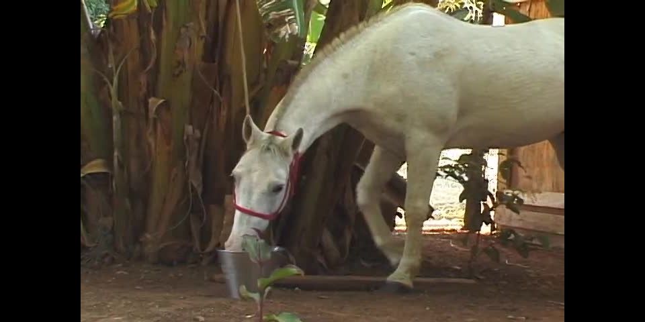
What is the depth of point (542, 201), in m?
6.246
